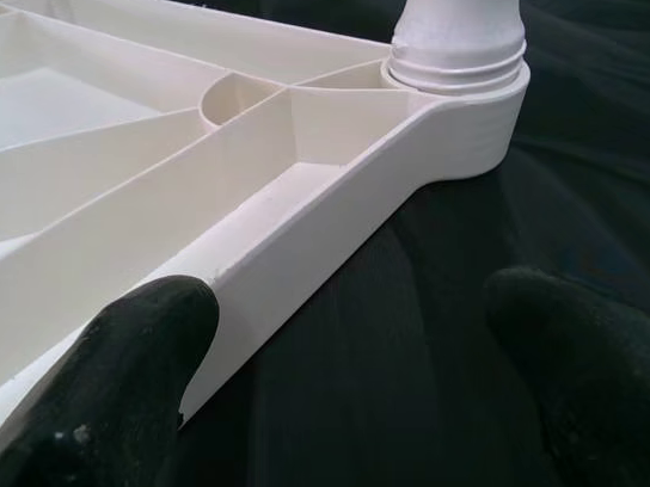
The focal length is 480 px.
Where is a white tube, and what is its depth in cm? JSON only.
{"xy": [460, 37], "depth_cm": 15.8}
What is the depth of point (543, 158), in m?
0.206
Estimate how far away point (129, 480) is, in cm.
6.4
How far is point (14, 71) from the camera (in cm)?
30.5
